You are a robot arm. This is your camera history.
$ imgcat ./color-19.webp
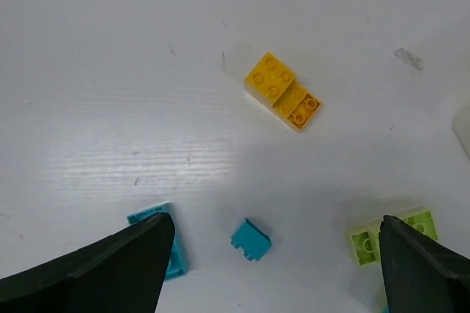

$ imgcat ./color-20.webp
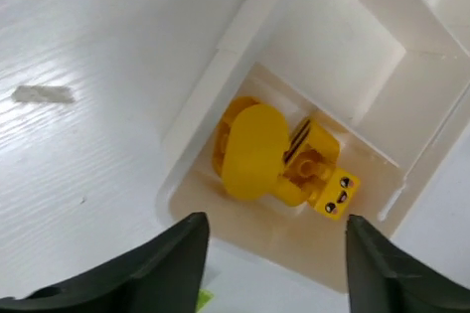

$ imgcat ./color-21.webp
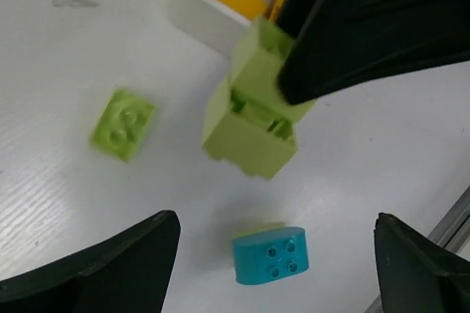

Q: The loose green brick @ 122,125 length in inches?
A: 2.1 inches
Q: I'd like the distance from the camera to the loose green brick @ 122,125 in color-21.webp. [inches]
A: 11.3 inches
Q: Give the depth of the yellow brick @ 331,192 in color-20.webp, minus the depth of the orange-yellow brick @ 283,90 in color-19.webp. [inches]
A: -2.0 inches
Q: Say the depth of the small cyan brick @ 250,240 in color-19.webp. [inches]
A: 12.9 inches
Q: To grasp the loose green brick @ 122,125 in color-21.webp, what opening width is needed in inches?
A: 1.3 inches
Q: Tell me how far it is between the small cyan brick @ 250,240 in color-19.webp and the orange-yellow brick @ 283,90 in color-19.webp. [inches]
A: 5.0 inches
